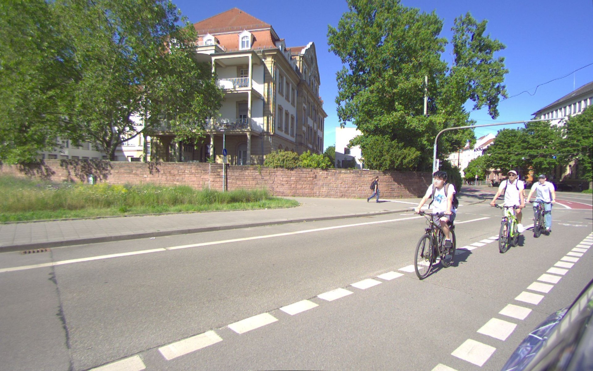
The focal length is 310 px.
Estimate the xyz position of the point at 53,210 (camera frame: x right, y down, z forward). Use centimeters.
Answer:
(-828, 95, 1064)

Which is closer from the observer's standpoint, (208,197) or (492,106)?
(208,197)

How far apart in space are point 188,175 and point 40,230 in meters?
16.0

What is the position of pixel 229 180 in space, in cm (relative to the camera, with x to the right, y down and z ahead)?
(-483, -13, 2329)

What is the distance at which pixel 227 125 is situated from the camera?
3366 centimetres

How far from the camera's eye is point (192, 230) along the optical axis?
906cm

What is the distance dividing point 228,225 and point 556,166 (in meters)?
89.9

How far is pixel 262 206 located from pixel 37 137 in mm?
26067

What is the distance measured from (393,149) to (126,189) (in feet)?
61.5

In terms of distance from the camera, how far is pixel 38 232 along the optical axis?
766 cm

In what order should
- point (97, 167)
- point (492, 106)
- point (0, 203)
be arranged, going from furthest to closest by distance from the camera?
point (97, 167) > point (492, 106) > point (0, 203)

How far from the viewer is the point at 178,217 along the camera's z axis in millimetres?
10688

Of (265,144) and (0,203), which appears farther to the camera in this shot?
(265,144)

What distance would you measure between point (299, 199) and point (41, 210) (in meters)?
13.3

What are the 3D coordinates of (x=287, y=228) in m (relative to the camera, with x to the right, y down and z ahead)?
(-0.18, 1.46, 10.10)

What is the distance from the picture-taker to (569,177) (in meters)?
67.4

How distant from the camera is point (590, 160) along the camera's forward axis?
50923 mm

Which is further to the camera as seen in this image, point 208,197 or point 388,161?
point 388,161

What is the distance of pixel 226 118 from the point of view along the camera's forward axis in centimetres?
3687

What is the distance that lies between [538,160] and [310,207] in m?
72.4

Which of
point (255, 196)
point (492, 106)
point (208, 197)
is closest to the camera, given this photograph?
point (208, 197)

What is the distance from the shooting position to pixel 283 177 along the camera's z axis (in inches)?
920

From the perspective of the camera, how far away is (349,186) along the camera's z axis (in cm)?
2443
